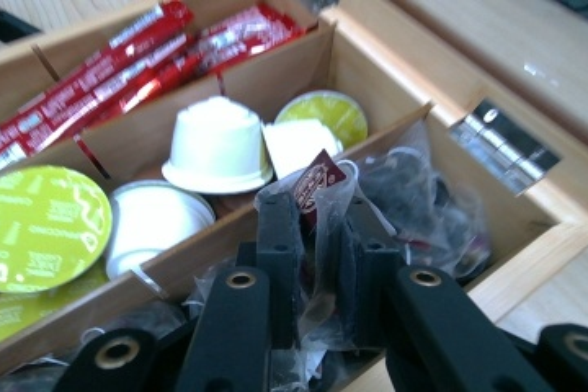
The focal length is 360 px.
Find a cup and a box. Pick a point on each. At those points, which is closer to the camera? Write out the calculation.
Cup: pixel (216, 165), depth ~ 15.2 cm
Box: pixel (376, 54), depth ~ 17.4 cm
Comparison: 15.2 < 17.4
Answer: cup
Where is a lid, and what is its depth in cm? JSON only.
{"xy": [31, 224], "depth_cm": 13.4}
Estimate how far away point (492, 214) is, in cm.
15.1
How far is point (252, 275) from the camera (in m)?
0.071
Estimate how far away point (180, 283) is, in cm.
13.8
